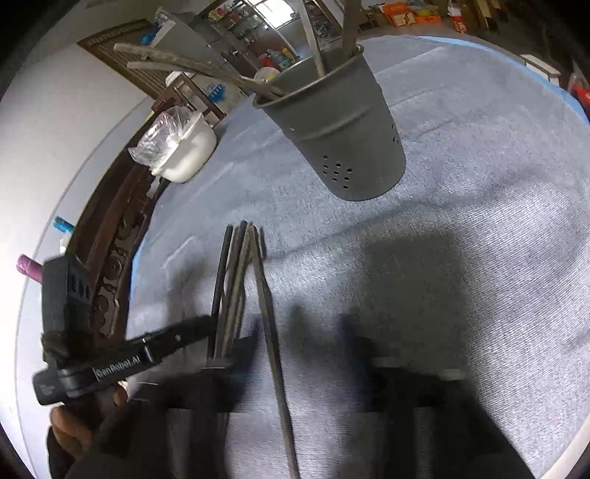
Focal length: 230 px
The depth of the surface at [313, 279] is 15.7 cm.
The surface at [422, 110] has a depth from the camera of 16.1 cm.
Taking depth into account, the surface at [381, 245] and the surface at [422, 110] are 15.5 cm apart.
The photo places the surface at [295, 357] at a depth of 14.0 cm.
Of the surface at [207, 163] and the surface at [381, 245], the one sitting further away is the surface at [207, 163].
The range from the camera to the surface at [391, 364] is 10.6 cm.
